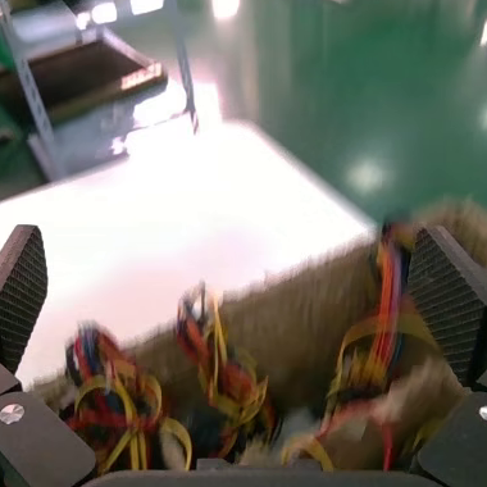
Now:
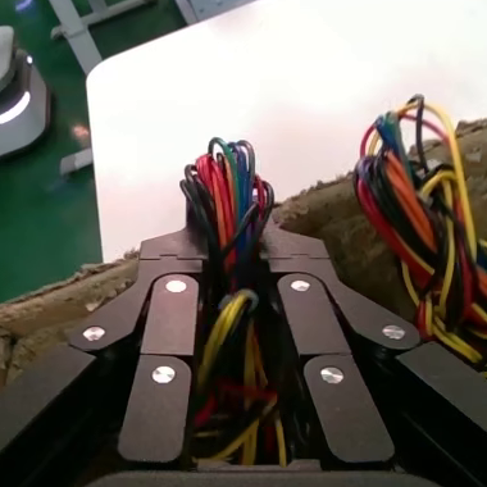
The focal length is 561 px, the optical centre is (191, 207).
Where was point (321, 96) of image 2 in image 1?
[160, 249]
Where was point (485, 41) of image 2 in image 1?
[271, 210]
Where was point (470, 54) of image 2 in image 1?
[262, 219]
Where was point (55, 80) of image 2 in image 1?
out of view
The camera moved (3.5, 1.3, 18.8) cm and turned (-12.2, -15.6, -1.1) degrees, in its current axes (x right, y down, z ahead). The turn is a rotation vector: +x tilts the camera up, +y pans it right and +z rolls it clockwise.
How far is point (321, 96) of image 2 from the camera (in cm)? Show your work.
Match in image 1: (160, 249)
Lens distortion: small
Corrected for the turn = (160, 249) rotated by (12.2, 15.6, 1.1) degrees = (316, 129)
Disparity in y = 129 - 96 = 33 px
Pixels from centre = 129 - 207 = -78 px
Depth = (focal length * move down - pixels from centre * move ahead) / disparity = (561 * 1.3 - (-78) * 18.8) / 33 = (729.3 - (-1466.4)) / 33 = 2195.7 / 33 = 66.5 cm
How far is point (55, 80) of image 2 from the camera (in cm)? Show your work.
Match in image 1: out of view, so can't triangulate
Depth ~ 238.1 cm
